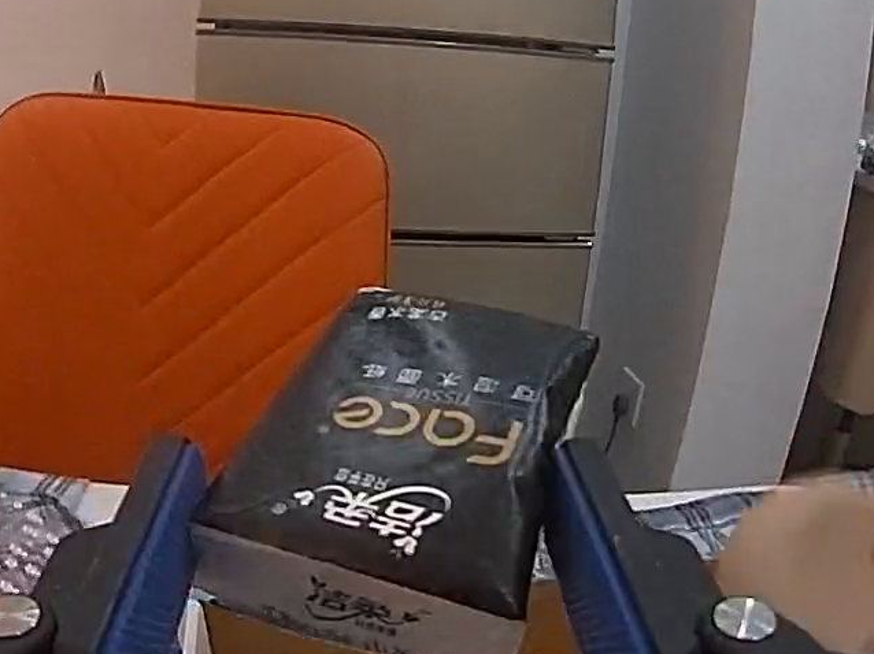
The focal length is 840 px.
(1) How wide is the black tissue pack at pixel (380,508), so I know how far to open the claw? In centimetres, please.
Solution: 4
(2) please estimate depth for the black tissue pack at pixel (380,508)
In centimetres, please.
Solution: 10
